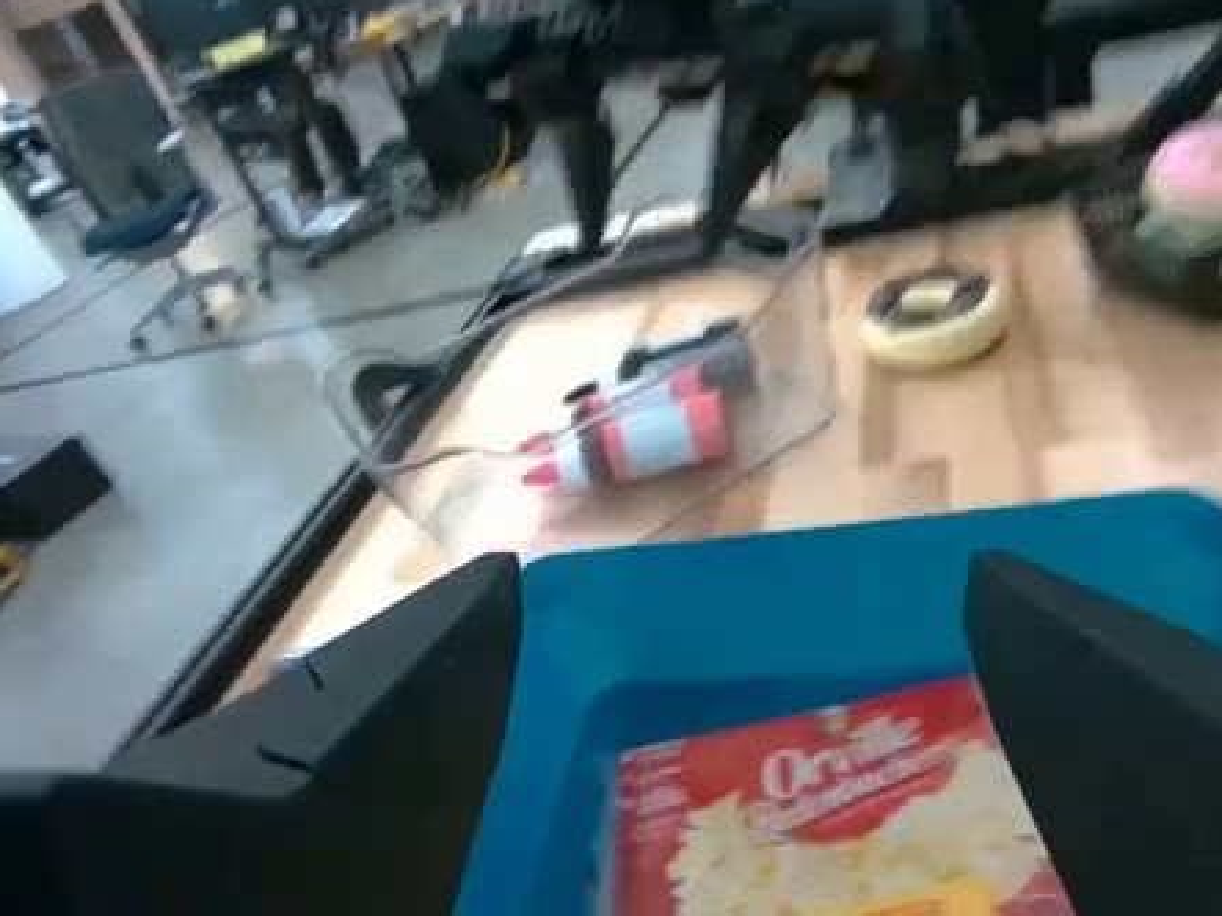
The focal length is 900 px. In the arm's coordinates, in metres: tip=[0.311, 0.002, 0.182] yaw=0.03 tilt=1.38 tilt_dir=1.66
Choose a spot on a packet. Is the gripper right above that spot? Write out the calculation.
Packet: pixel (812, 807)
Going straight down, the gripper lands: below the picture
Offset right in the picture ≈ -0.019 m
Offset up in the picture ≈ 0.098 m
Picture right, in the arm's axes = (cos(yaw), sin(yaw)) = (cos(0.03), sin(0.03)) = (1.000, 0.030)
Picture up, in the arm's axes = (-sin(yaw), cos(yaw)) = (-0.030, 1.000)
Move = offset right × picture right + offset up × picture up = -0.019 × (1.000, 0.030) + 0.098 × (-0.030, 1.000) = (-0.022, 0.097) m
New position = tip + move = (0.311, 0.002) + (-0.022, 0.097) = (0.289, 0.099) m
Distance to move = √((-0.022)² + 0.097²) = 0.099 m
Lined up (within 0.02 m)? 0.099 ≥ 0.02, so no
